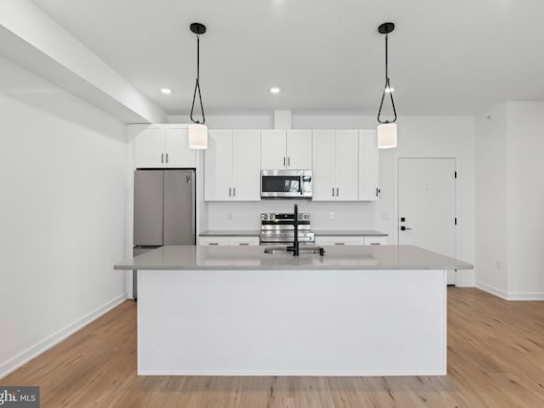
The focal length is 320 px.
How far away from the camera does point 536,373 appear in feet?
8.02

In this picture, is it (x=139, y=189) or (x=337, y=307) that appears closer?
(x=337, y=307)

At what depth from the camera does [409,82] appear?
3695 millimetres

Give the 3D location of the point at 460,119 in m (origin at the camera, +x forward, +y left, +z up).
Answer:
(5.04, -2.99, 1.33)

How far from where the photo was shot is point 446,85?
3785 millimetres

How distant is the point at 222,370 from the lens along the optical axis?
243 centimetres

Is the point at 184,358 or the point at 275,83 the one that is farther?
the point at 275,83

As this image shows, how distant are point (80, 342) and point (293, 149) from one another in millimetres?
3355

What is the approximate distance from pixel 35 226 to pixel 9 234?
0.28m

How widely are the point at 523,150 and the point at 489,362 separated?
315 centimetres

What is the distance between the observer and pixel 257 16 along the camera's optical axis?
243 cm

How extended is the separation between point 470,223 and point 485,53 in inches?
114

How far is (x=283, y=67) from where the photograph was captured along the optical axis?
3.31 meters

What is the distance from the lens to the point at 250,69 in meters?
3.36

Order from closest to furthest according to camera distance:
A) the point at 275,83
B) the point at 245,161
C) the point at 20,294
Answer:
the point at 20,294 → the point at 275,83 → the point at 245,161

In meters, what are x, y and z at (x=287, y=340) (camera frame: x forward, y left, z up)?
(2.42, -0.12, -1.03)

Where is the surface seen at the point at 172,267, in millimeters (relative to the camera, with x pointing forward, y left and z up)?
(2196, 670, -426)

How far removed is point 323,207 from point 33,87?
3.74 m

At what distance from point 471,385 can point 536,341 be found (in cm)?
132

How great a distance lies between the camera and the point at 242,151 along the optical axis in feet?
15.3

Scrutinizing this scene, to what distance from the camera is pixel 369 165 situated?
4633 millimetres

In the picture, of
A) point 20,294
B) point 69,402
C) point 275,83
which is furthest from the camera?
point 275,83

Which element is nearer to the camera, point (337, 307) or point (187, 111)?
point (337, 307)
